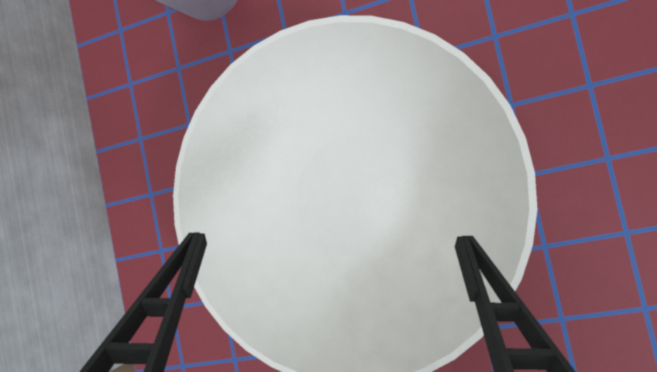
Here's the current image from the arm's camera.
Q: the depth at the bowl seen at x=352, y=196? Round it.
A: 10in.
Q: is the spot at x=333, y=339 closer than 18in to the camera
A: Yes.
Q: Tell me the distance between the camera and the spot at x=323, y=59. Round it.
A: 9in.
